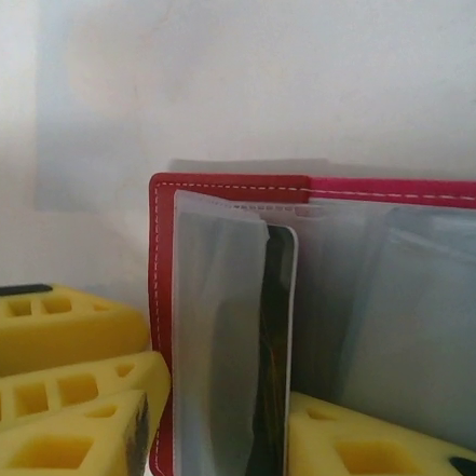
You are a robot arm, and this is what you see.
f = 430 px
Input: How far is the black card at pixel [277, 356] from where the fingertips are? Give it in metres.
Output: 0.022 metres.
